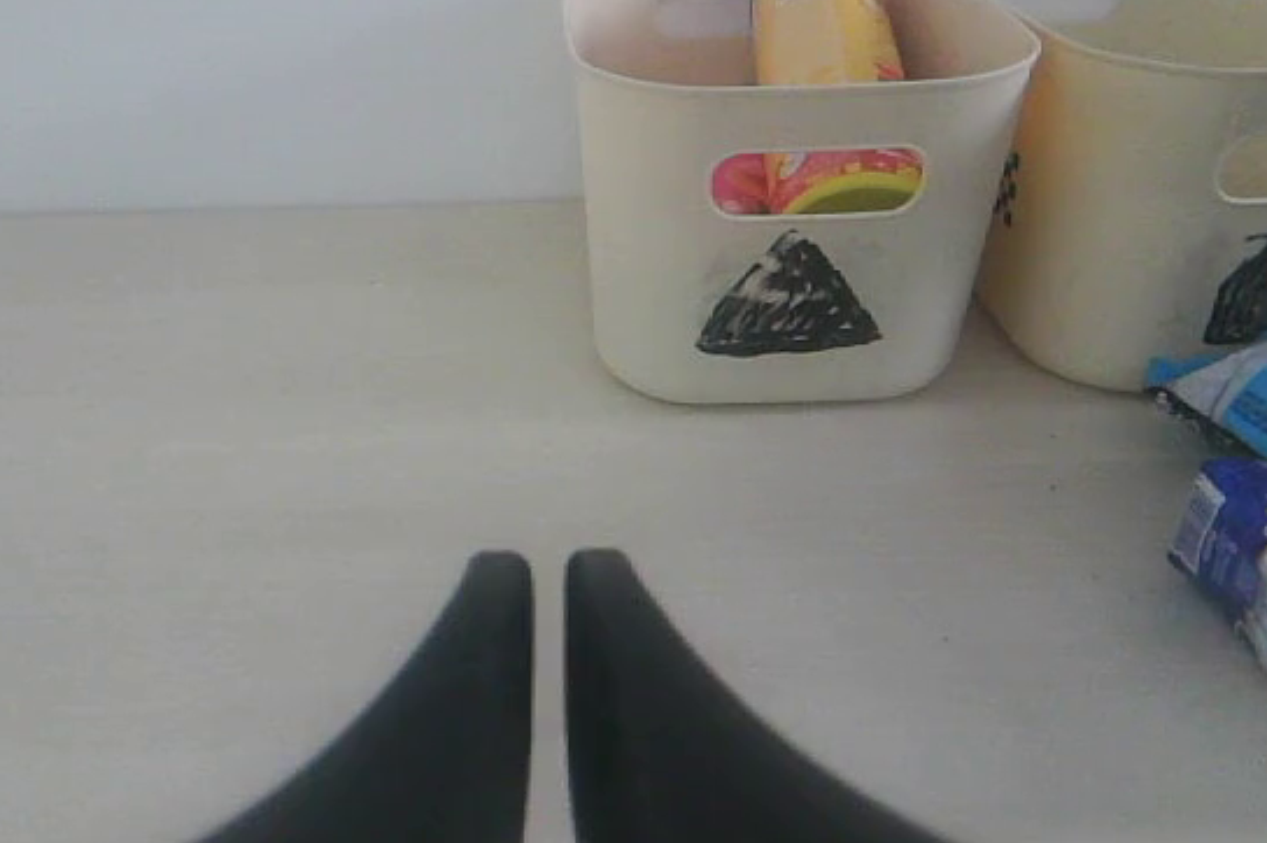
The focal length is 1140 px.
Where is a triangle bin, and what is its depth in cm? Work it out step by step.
Position in the image: (627, 210)
Opposite edges: (583, 171), (1000, 171)
Size in pixels = 1000 - 583 = 417 px
True size ≈ 15.9 cm
Distance = focal length × true size / size in pixels = 1140 × 15.9 / 417 = 43.5 cm
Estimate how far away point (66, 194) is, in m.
0.691
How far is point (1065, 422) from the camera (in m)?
0.482
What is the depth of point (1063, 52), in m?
0.437
